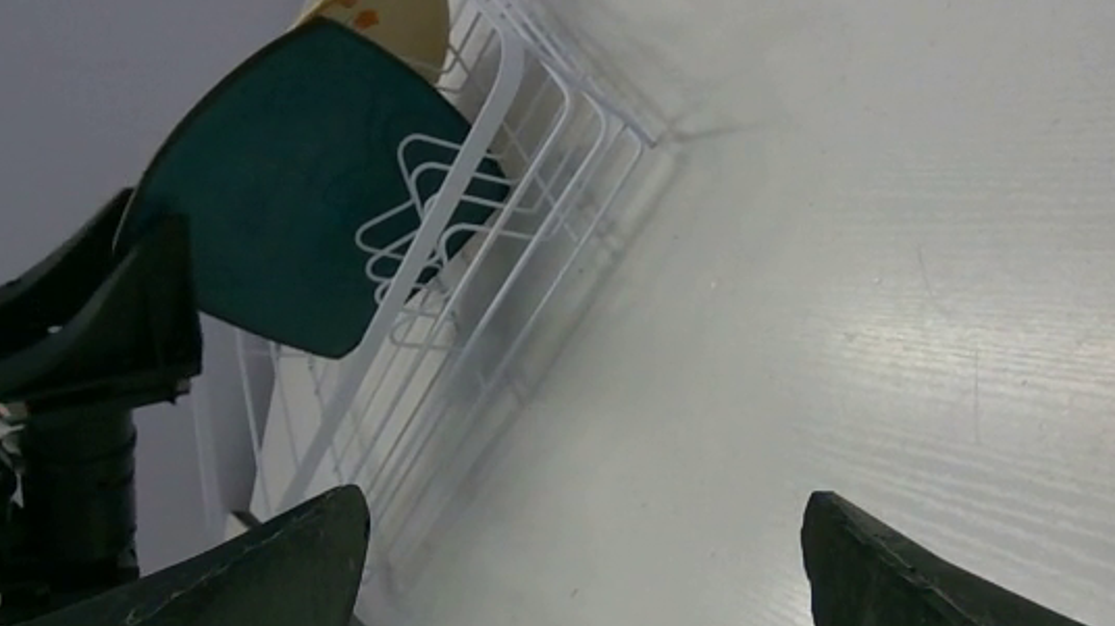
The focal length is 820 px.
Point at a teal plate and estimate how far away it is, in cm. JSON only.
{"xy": [283, 179], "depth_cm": 43.1}
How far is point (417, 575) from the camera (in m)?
0.564
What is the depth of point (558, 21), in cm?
51.5
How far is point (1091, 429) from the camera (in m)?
0.250
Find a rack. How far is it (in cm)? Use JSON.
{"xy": [554, 117], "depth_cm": 50.3}
